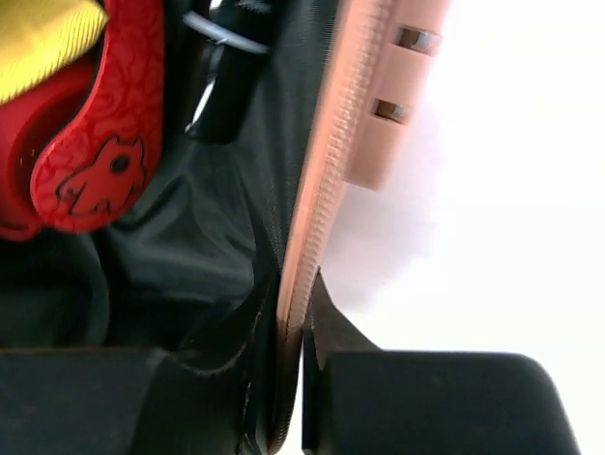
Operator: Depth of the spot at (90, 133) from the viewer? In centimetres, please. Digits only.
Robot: 15.6
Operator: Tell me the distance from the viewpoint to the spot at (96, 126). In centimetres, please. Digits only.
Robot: 15.7
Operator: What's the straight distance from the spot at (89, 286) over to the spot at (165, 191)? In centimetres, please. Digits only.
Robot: 9.7
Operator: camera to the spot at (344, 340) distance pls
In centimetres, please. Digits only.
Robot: 8.2
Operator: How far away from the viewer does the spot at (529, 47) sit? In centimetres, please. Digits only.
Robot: 14.7
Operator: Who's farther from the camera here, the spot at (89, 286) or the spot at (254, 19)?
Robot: spot at (89, 286)
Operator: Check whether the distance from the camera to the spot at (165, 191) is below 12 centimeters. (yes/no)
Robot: no
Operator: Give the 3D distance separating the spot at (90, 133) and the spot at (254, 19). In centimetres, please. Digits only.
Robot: 8.4
